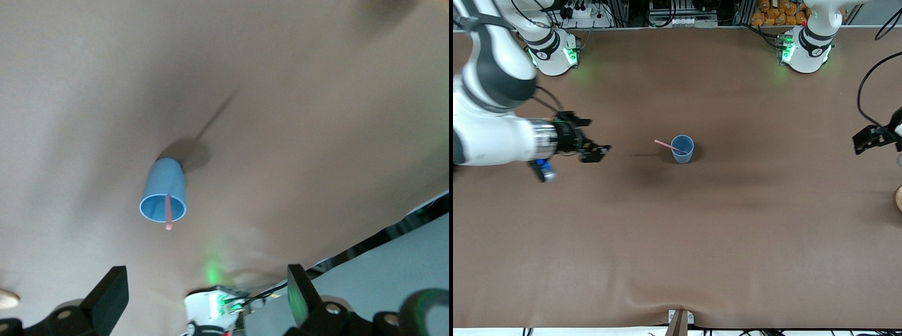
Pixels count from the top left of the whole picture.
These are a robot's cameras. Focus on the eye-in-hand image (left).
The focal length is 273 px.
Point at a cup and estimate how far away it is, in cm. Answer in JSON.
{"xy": [165, 183], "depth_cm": 44.8}
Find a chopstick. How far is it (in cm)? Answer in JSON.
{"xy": [169, 212], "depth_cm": 42.7}
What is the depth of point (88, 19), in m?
0.344
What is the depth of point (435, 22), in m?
0.383
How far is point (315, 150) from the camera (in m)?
0.538
